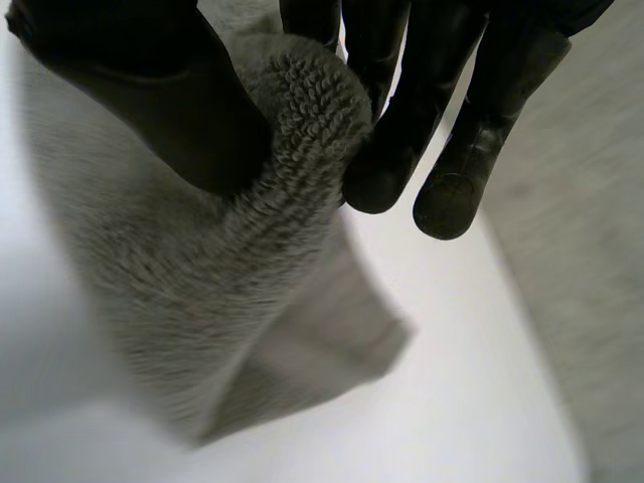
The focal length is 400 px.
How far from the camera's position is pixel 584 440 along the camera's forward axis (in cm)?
61.5

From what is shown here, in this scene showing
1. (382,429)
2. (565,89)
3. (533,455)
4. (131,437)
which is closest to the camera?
(131,437)

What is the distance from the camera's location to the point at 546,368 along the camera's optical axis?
62.4cm

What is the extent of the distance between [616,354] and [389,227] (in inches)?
16.98

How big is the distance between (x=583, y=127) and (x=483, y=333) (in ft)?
1.148

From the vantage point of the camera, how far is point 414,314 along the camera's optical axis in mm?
409

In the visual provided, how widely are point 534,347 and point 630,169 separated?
29.4 cm

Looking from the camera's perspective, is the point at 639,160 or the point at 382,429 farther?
the point at 639,160

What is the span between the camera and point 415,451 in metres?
0.327

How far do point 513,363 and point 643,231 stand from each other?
0.261 m

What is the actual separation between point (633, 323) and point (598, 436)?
0.188m

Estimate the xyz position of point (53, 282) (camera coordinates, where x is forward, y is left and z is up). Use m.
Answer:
(0.202, 0.136, -0.023)

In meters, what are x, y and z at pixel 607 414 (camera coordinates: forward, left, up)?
(0.595, -0.437, -0.267)

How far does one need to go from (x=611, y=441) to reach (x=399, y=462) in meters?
0.490

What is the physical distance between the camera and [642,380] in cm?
56.4

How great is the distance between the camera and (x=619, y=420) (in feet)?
1.921

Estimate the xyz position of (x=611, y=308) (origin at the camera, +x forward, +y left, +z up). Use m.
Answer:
(0.580, -0.433, -0.104)

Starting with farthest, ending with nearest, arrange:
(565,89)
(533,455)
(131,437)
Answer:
1. (565,89)
2. (533,455)
3. (131,437)

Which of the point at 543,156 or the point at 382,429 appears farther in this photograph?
the point at 543,156

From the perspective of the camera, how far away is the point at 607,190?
0.573 metres

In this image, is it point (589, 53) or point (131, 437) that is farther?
point (589, 53)

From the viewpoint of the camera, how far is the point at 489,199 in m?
0.683

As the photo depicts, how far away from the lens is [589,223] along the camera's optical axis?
59.1 cm
